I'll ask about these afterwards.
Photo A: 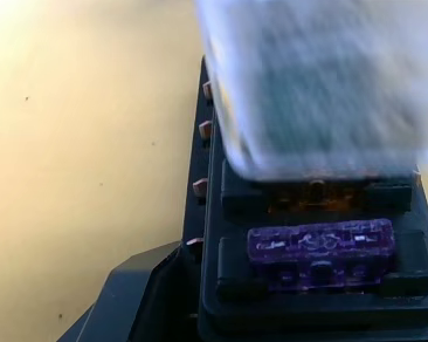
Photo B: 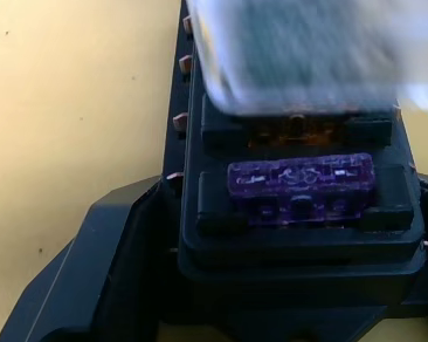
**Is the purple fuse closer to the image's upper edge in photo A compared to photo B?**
no

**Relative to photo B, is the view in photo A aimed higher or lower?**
higher

